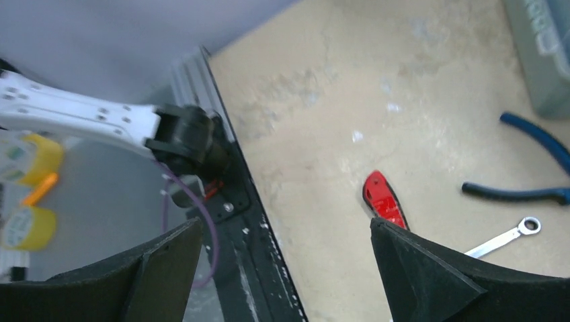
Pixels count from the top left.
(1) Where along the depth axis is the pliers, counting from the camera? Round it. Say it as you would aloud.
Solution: Thirteen inches
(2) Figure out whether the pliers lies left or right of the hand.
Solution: Right
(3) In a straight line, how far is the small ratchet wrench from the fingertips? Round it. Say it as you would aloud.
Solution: Thirteen inches
